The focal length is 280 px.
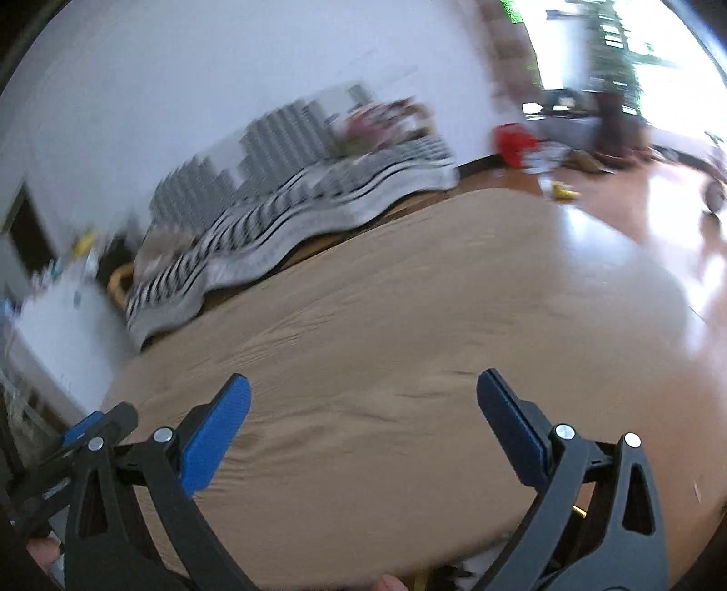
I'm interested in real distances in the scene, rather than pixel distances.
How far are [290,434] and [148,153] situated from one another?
1885 mm

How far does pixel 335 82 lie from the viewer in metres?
1.336

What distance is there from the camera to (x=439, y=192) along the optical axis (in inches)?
42.49

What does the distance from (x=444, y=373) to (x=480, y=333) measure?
6.1cm

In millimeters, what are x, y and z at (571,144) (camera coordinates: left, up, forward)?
(-1741, 1297, 1604)

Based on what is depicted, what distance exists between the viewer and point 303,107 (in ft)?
4.166

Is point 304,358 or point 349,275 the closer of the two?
point 304,358

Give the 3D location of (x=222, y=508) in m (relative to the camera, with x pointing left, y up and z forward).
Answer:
(0.150, -0.221, 0.201)

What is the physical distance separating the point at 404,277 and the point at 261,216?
2.708 feet

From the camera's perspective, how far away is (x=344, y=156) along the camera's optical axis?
1382 mm

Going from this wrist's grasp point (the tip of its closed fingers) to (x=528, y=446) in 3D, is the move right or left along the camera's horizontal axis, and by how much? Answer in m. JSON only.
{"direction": "right", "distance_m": 0.047}

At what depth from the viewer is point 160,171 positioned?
4.114 feet

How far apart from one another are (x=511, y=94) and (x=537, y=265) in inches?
88.85

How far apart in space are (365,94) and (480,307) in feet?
5.055

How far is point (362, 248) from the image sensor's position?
518mm

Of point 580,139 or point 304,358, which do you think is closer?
point 304,358

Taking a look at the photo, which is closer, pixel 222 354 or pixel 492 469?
pixel 492 469

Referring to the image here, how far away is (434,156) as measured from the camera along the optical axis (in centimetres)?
100.3

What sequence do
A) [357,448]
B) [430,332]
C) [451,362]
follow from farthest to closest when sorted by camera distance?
[430,332] → [451,362] → [357,448]

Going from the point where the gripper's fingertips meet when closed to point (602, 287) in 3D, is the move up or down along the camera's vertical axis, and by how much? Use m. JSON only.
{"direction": "up", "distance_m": 0.049}

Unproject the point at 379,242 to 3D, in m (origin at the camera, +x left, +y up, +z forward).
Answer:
(-0.026, 0.102, 0.512)

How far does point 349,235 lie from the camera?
105.9 cm

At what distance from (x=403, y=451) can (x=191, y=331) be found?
0.537 metres

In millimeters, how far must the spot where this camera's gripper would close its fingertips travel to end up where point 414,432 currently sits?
126

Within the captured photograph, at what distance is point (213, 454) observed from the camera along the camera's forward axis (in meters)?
0.071

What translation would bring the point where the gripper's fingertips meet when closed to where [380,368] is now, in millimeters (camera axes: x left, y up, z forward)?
(-15, -38, 159)

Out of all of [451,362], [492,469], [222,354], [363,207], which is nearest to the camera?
[492,469]
